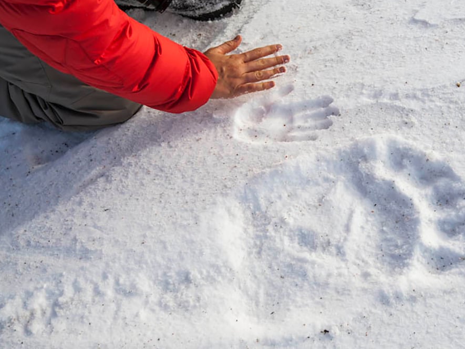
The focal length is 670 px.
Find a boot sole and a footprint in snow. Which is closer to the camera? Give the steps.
Boot sole: at (202, 16), depth ≈ 130.0 cm
Footprint in snow: at (362, 212), depth ≈ 101.8 cm
Compare the depths: 101.8 < 130.0
Closer: footprint in snow
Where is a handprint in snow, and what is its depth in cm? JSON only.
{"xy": [283, 117], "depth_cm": 112.9}
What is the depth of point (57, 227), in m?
1.055
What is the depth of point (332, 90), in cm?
113.5
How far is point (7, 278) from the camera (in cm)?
102.1
